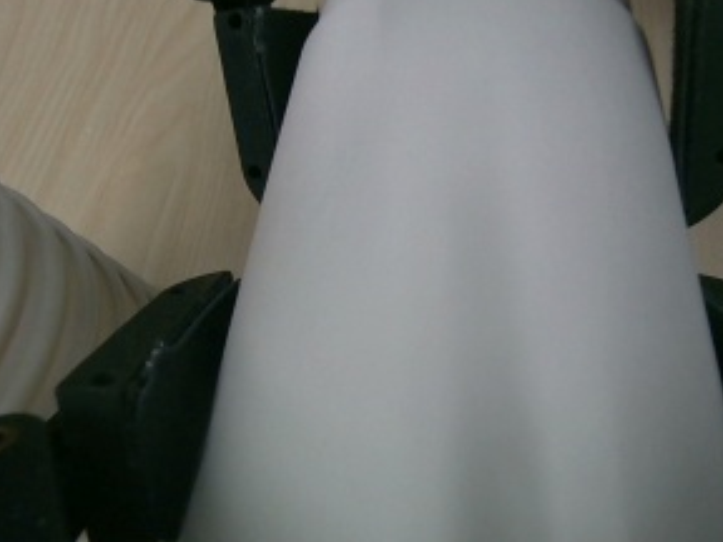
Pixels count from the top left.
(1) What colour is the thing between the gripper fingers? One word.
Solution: White
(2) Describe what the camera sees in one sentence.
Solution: A large smooth white object fills most of the view between dark gripper fingers, with a pale wood-grain surface behind it and a ridged whitish object at the left edge.
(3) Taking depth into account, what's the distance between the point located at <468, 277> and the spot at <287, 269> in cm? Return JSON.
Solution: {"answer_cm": 2.3}
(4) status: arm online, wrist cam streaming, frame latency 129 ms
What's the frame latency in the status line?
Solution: 129 ms
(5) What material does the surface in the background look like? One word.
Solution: Wood
